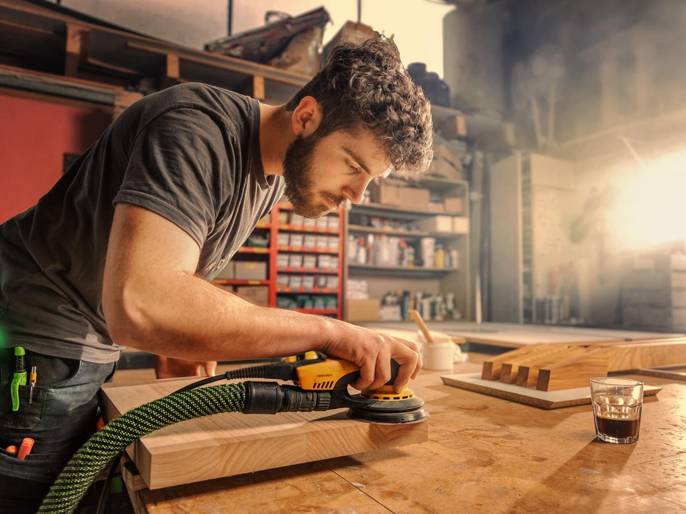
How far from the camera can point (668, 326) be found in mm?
3758

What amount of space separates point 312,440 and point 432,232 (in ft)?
14.1

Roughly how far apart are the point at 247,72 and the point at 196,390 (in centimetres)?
342

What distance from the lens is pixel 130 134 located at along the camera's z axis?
0.82m

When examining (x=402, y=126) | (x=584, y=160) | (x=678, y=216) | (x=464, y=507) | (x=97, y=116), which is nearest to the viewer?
(x=464, y=507)

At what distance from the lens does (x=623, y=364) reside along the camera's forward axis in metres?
1.44

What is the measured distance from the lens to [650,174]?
4.43 metres

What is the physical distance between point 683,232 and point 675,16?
1.86 meters

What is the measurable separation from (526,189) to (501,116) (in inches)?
32.6

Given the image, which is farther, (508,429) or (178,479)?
(508,429)

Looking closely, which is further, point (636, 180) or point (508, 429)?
point (636, 180)

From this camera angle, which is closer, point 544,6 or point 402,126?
point 402,126

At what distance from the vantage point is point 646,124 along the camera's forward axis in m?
4.20

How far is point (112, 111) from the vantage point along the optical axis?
3.41 m

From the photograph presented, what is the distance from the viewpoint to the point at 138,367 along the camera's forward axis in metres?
2.41

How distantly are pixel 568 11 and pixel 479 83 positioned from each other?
112 cm

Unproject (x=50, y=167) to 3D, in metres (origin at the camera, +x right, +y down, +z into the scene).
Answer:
(-2.03, -0.62, 3.27)

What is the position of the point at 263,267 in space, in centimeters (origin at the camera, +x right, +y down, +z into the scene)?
(-62, 8, 370)

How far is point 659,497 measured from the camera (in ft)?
1.78

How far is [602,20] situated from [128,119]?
5.11 m

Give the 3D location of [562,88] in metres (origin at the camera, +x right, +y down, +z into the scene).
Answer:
(2.29, -1.75, 4.89)

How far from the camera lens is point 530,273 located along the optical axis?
485 cm

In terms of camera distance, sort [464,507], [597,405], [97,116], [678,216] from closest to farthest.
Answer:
[464,507] < [597,405] < [97,116] < [678,216]
